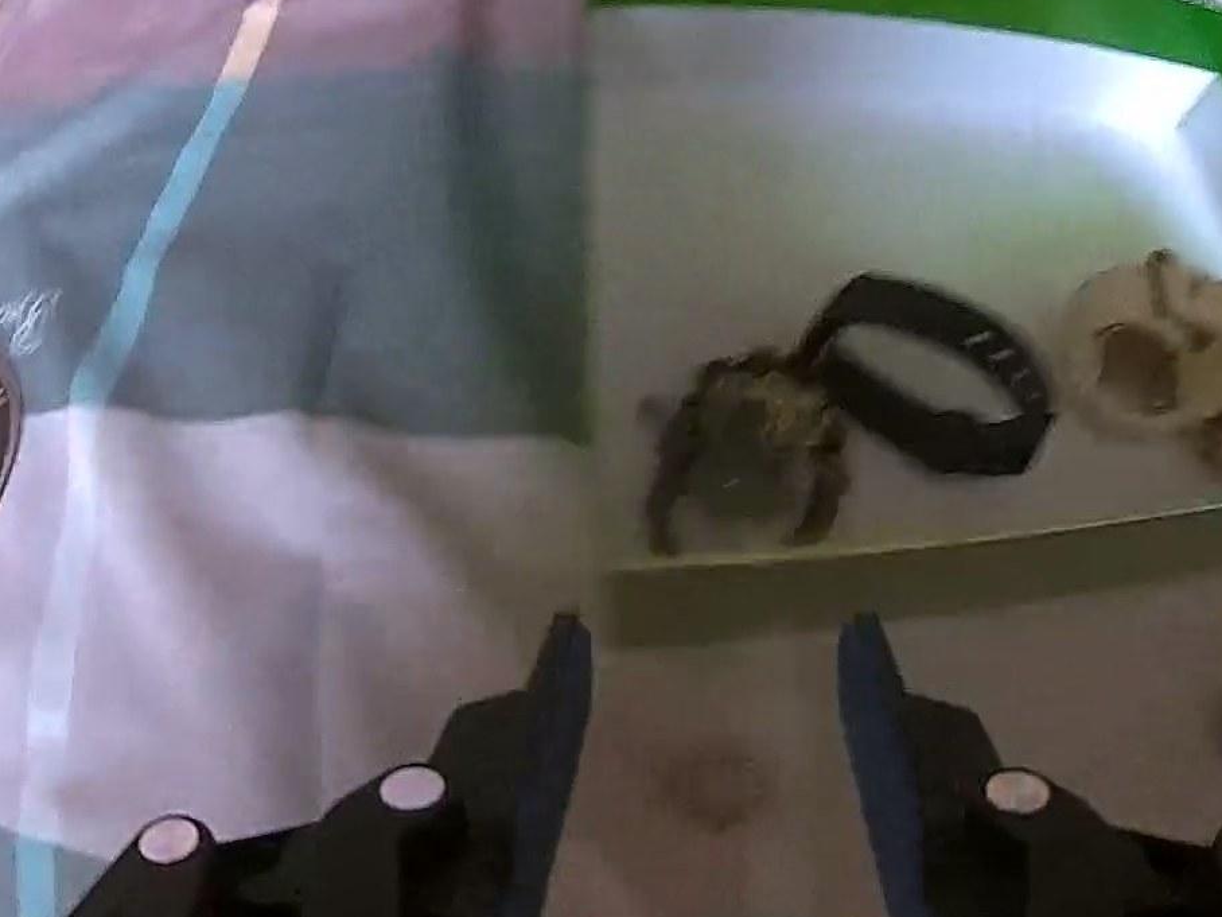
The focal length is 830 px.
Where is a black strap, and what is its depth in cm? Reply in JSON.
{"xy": [945, 440], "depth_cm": 23.0}
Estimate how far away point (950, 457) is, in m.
0.23
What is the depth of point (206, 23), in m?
0.29
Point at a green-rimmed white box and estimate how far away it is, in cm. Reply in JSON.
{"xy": [810, 112], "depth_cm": 29.3}
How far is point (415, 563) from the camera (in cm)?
20.3
